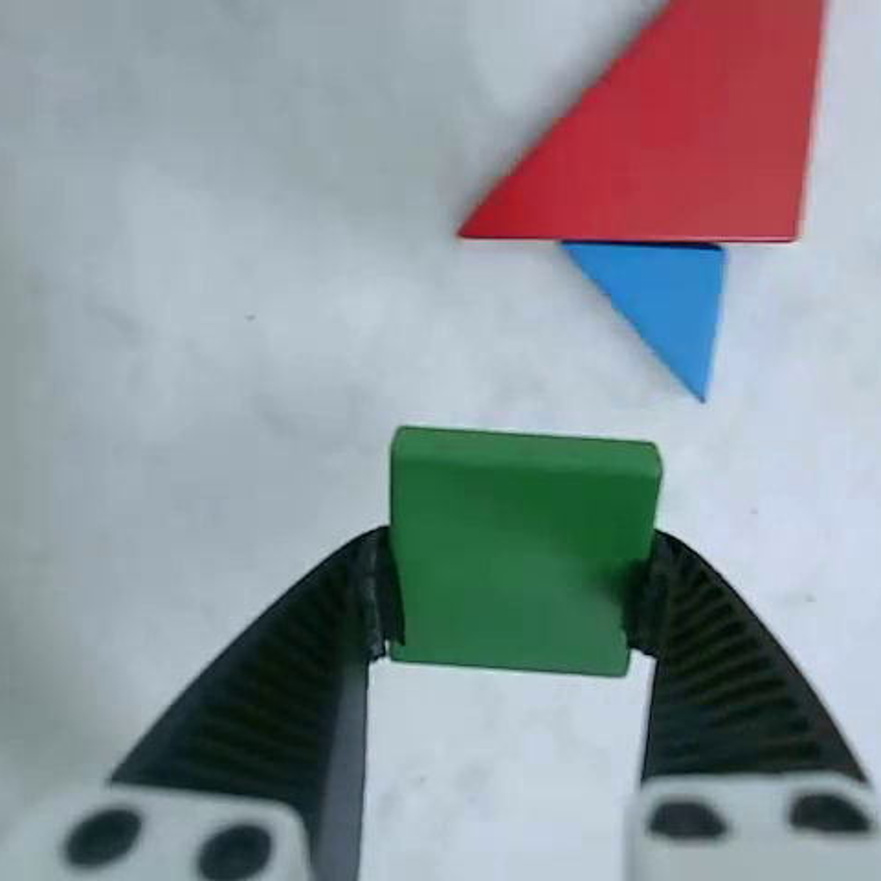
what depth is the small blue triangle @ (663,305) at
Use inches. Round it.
I'd say 7 in.

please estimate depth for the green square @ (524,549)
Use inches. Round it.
Depth: 5 in.

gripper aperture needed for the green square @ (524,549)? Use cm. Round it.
4 cm

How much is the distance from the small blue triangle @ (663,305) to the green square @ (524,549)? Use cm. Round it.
Just about 7 cm.

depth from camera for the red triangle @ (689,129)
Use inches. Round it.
Approximately 6 in.

